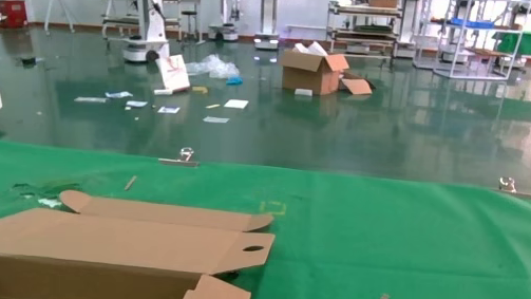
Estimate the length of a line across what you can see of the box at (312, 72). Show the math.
True size ≈ 55.1 cm
Edges: (283, 70), (339, 75)
Size in the image = √((339 − 283)² + (75 − 70)²) = 56 px
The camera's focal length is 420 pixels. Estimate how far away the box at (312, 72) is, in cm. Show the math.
Distance = focal length × true size / size in the image = 420 × 55.1 / 56 = 413.2 cm
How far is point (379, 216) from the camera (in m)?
0.62
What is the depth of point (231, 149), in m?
2.69
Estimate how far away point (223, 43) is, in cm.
605.0
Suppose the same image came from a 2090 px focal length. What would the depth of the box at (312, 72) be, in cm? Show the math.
Distance = focal length × true size / size in the image = 2090 × 55.1 / 56 = 2056.4 cm
